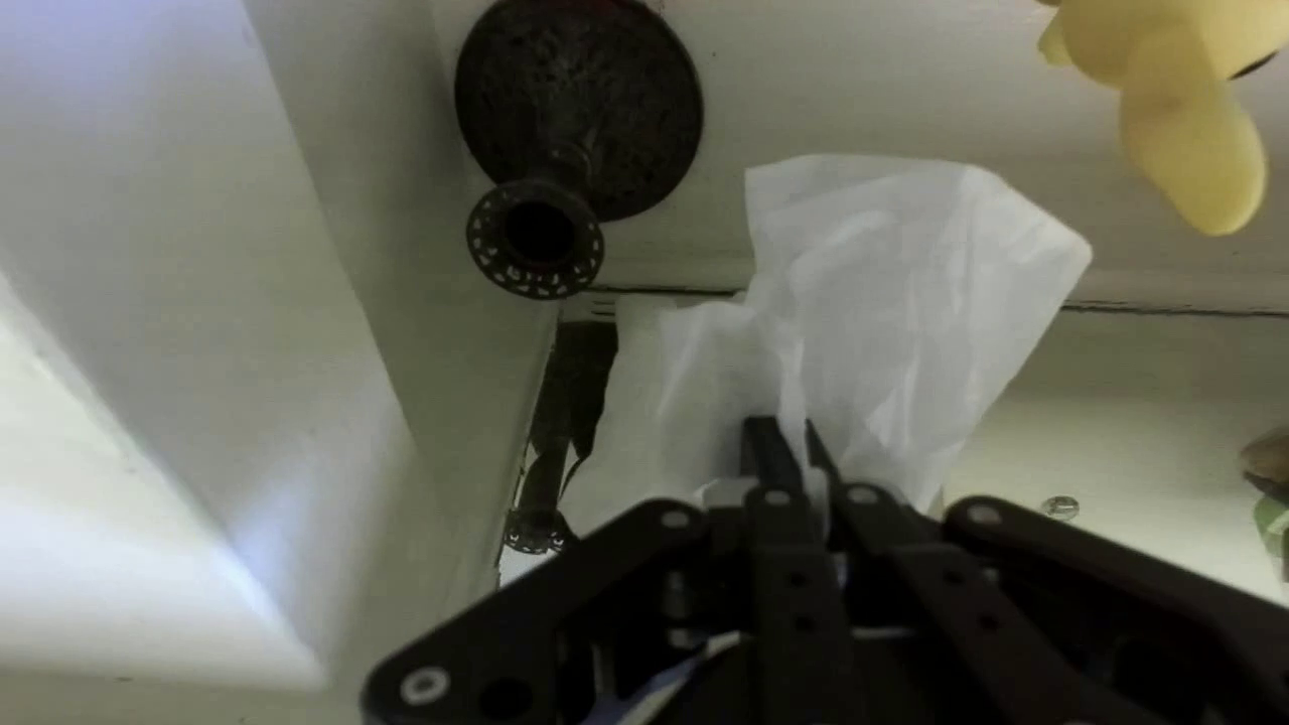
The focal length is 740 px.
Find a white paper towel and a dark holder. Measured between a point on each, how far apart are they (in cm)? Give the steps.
White paper towel: at (919, 270), depth ≈ 16.3 cm
Dark holder: at (579, 99), depth ≈ 27.9 cm
Gap across the image ≈ 11.8 cm
Depth gap = 27.9 − 16.3 = 11.6 cm
Total distance = √(gap across the image² + depth gap²) = √(11.8² + 11.6²) = 16.5 cm
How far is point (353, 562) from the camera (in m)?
0.164
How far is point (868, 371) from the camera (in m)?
0.161
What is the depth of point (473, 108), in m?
0.289
